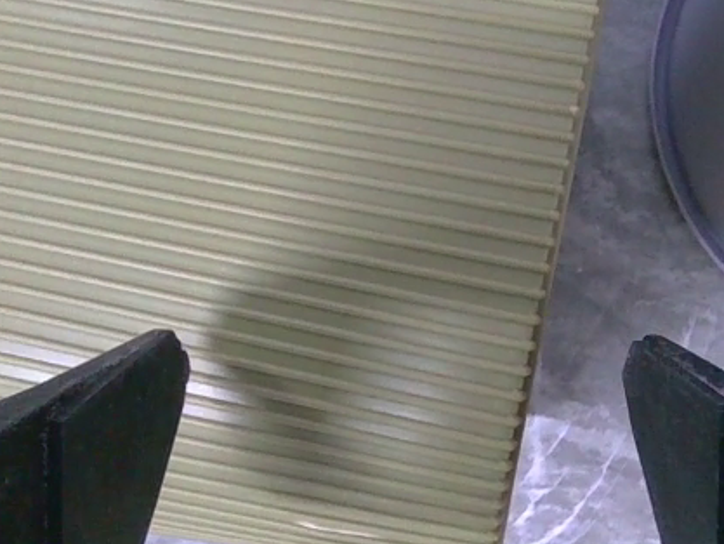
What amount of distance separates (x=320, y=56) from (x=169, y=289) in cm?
5.9

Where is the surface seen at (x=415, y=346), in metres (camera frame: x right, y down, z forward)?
(0.011, 0.015, 0.157)

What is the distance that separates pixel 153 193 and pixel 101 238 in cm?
1.5

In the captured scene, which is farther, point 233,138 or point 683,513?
point 233,138

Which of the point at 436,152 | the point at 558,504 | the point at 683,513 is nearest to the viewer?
the point at 683,513

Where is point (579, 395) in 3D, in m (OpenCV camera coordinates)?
(0.098, 0.055, 0.333)

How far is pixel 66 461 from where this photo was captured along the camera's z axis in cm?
10.7

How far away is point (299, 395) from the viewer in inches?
6.44

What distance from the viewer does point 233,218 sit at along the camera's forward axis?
0.537ft

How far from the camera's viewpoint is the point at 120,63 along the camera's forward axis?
169 millimetres

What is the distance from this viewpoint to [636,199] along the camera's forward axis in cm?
33.2

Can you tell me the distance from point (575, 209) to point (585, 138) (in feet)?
0.112

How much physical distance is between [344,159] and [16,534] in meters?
0.092

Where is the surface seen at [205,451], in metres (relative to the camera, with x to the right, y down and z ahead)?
(-0.034, 0.039, 0.169)

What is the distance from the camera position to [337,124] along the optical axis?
158mm

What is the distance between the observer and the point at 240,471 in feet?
0.552

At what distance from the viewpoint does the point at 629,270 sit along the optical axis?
331mm

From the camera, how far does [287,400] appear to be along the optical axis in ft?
0.539

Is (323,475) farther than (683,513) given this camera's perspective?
Yes

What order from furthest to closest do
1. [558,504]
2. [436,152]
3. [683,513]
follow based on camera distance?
1. [558,504]
2. [436,152]
3. [683,513]

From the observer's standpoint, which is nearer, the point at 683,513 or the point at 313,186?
the point at 683,513

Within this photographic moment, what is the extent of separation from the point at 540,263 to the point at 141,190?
0.285 ft
